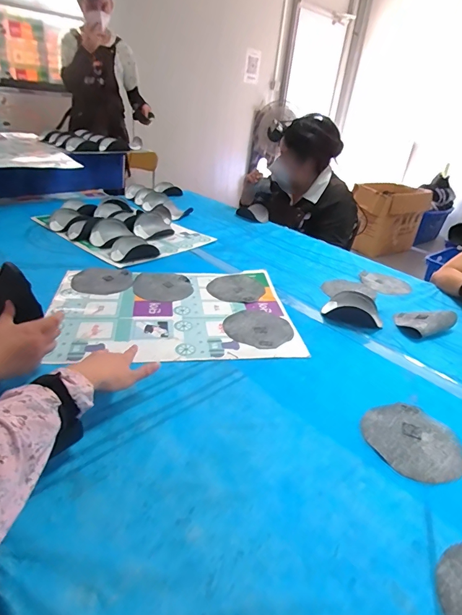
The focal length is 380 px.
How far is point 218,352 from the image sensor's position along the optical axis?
0.731 meters

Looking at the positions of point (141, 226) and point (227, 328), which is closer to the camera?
point (227, 328)

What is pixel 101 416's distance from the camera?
1.877 ft

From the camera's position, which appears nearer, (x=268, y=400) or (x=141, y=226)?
(x=268, y=400)

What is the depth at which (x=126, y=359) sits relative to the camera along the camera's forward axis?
2.015 ft

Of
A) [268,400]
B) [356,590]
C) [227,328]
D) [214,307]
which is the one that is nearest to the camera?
[356,590]

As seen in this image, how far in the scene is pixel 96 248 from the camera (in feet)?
3.931

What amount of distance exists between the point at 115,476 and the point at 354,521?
305 mm

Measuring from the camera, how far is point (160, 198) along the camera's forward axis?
160.1 centimetres

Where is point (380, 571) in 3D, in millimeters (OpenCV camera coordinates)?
(164, 291, 413)

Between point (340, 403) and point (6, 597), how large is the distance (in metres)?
0.499

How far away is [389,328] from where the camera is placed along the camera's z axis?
863 mm

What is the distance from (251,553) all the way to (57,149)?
1944mm

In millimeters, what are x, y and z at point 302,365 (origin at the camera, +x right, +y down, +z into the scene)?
(135, 111, 711)

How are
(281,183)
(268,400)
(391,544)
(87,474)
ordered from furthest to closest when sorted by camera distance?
(281,183) → (268,400) → (87,474) → (391,544)

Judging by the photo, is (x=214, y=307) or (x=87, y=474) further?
(x=214, y=307)

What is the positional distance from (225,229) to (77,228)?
51.3 centimetres

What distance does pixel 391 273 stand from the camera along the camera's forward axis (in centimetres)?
115.7

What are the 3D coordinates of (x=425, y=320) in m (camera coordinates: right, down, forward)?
(0.447, 0.031, 0.866)

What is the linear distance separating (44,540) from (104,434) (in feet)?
0.507

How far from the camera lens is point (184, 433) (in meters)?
0.553

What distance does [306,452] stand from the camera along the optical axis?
1.781 ft

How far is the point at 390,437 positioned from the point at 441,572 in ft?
0.604
